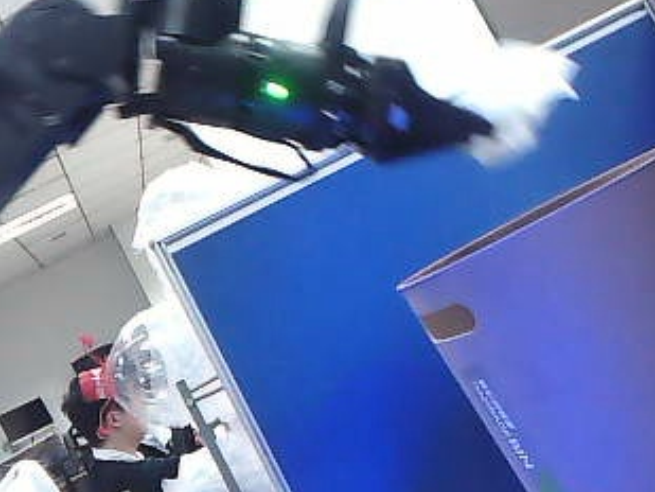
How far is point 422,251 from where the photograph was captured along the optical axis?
938mm

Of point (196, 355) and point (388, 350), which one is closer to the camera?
point (388, 350)

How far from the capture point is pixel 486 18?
6.870 feet

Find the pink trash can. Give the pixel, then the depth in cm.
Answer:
[653, 401], 51.2 cm

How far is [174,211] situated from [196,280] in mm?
1068

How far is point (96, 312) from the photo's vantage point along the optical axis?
4.83 metres

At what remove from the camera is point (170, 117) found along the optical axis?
53.3 cm

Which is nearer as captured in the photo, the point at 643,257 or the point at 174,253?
the point at 643,257

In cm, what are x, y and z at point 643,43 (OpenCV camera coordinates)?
(33.1, -21.3, 102.5)

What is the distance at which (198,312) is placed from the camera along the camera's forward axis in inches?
34.79

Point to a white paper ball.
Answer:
[520, 92]

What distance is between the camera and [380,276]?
0.93 metres

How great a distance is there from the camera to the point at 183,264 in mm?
886

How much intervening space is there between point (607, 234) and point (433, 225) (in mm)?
443

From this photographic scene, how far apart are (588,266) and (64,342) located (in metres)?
4.55

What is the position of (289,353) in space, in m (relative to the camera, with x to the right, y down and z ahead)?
(-0.035, 0.099, 0.895)

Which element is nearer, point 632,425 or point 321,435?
point 632,425

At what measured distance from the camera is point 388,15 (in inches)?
79.05

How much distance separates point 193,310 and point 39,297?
13.596 feet
